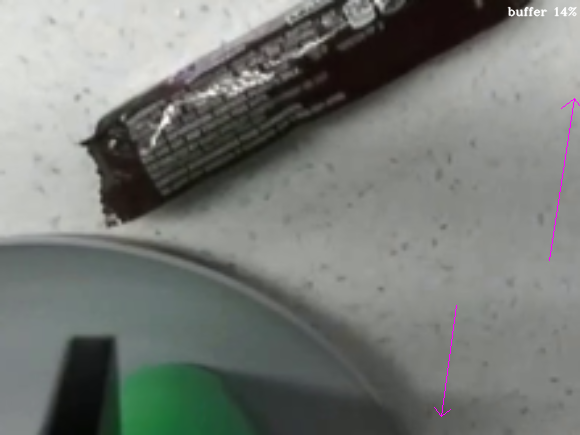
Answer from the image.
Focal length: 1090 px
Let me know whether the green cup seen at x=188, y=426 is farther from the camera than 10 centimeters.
yes
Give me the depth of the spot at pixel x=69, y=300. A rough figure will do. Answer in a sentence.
The scene depth at the spot at pixel x=69, y=300 is 33 centimeters.
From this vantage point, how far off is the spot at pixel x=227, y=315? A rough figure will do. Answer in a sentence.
The camera sees the spot at pixel x=227, y=315 at a depth of 34 centimeters.
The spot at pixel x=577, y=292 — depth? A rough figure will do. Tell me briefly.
The spot at pixel x=577, y=292 sits 35 centimeters from the camera.
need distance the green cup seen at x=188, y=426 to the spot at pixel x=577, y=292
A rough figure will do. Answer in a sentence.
Going straight from the green cup seen at x=188, y=426 to the spot at pixel x=577, y=292 covers 14 centimeters.
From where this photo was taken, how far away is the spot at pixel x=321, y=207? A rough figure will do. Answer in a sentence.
Along the camera's viewing axis, the spot at pixel x=321, y=207 is 34 centimeters out.
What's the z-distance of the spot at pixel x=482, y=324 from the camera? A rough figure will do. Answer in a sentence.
The distance from the camera to the spot at pixel x=482, y=324 is 35 centimeters.
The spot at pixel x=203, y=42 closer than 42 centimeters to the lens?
yes
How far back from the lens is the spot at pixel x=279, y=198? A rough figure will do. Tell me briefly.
The spot at pixel x=279, y=198 sits 34 centimeters from the camera.
